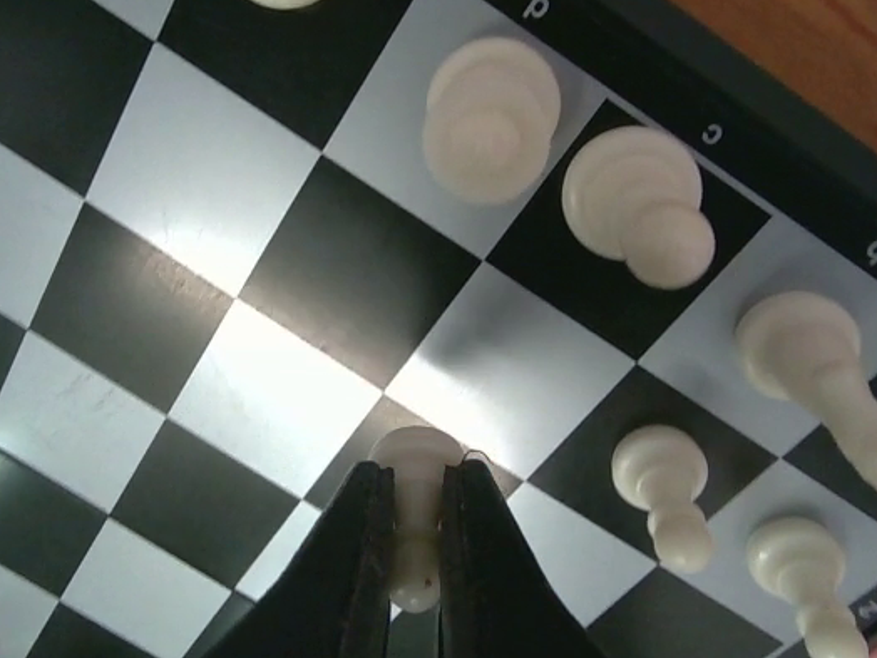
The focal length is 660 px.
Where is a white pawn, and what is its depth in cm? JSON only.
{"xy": [656, 466], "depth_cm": 11.0}
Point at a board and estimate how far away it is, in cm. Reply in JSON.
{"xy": [181, 270], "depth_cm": 11.6}
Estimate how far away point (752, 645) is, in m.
0.13
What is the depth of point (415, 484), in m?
0.09
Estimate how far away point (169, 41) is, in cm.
10.3
